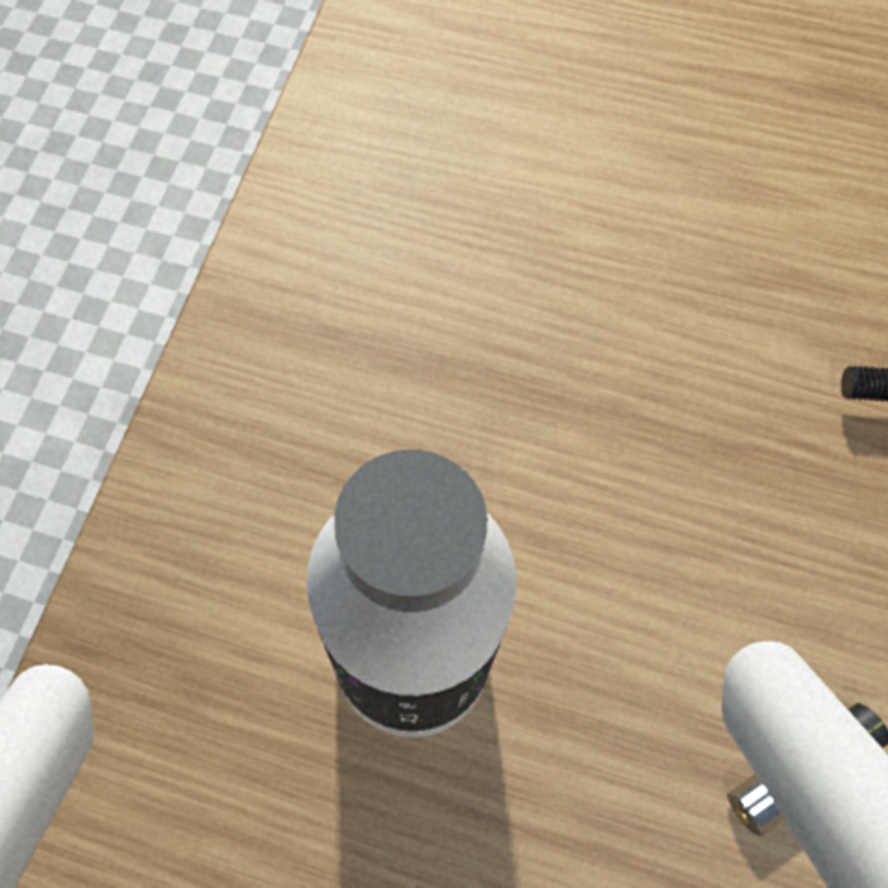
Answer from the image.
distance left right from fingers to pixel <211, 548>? 6.2cm to the left
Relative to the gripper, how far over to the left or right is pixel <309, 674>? 2.7cm to the left
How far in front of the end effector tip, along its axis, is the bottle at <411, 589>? about 7.3cm
